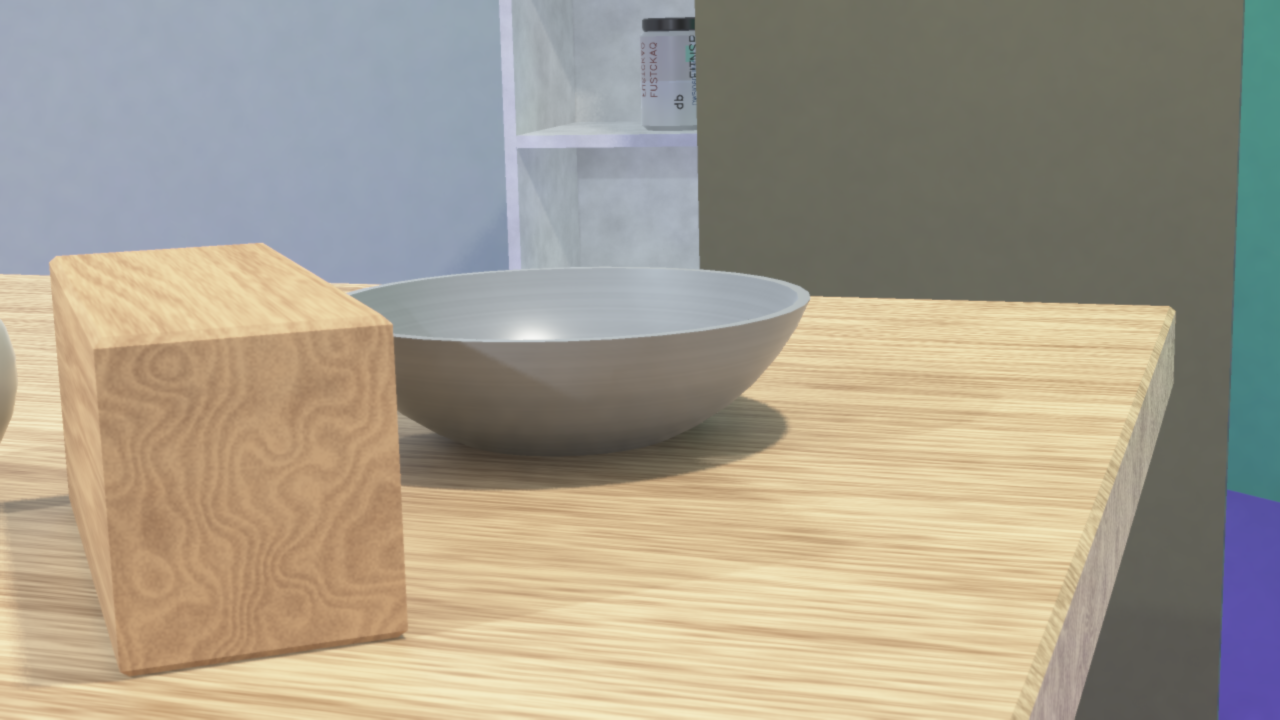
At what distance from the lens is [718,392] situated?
41.7 cm

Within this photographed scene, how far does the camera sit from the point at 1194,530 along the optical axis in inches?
55.16

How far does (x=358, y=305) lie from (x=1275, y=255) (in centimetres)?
270.3

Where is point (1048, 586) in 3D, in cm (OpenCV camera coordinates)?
(7.3, 4.1, 31.9)

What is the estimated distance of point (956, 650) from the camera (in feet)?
0.945

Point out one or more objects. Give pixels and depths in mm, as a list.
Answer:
- block (229, 454): 284 mm

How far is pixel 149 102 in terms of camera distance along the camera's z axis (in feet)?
8.907

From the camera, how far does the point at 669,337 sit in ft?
1.290

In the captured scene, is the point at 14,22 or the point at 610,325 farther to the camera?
the point at 14,22

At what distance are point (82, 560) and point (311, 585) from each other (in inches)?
3.16

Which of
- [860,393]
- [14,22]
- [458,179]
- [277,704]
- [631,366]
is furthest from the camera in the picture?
[458,179]

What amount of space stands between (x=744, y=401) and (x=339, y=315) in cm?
20.9

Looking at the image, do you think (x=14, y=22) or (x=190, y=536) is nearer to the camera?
(x=190, y=536)

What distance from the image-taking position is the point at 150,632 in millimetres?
284

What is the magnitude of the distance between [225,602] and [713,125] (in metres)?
1.215

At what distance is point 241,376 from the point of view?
0.927 ft

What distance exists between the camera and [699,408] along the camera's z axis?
0.419m

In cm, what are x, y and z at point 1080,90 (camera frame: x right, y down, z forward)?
(33.9, -20.7, 137.0)
